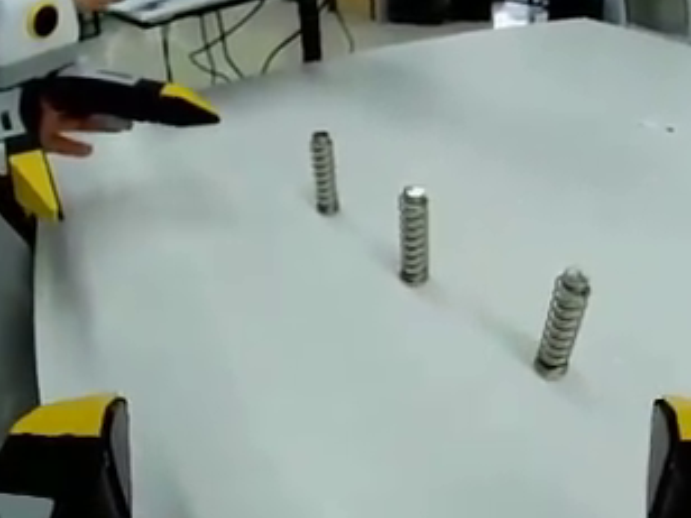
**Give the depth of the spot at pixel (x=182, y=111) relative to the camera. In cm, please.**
It's 30.9 cm away.

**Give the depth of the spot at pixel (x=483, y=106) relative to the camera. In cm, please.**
It's 49.5 cm away.

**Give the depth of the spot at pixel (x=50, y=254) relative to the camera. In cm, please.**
It's 32.0 cm away.

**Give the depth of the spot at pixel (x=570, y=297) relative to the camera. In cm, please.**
It's 17.8 cm away.

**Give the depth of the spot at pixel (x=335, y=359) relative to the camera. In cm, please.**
It's 22.8 cm away.

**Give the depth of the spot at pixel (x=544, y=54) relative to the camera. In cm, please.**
It's 68.7 cm away.

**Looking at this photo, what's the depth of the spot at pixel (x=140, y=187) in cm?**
Close to 39.7 cm.

